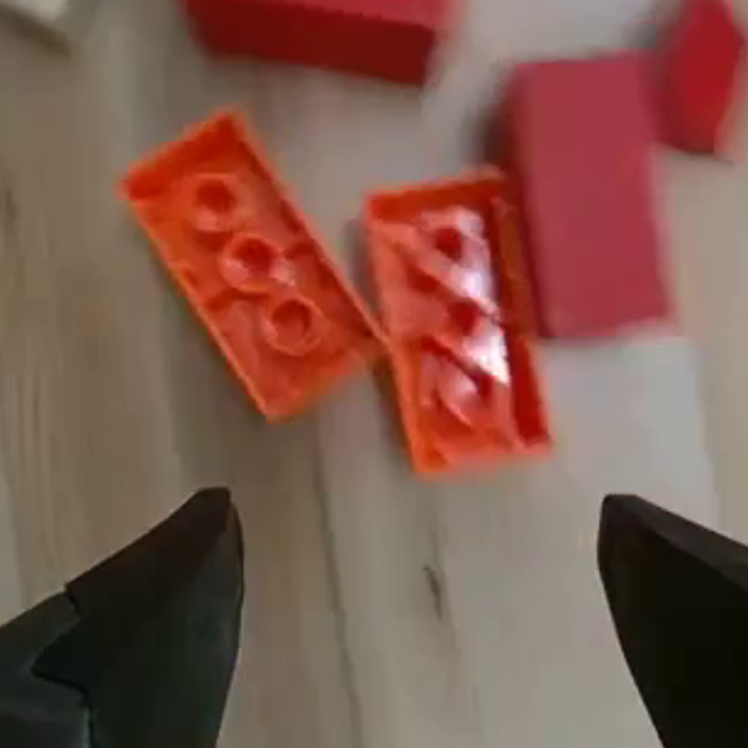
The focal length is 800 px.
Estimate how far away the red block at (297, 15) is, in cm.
18.1
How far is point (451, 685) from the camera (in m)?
0.20
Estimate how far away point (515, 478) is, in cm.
20.0
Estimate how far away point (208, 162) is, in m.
0.18
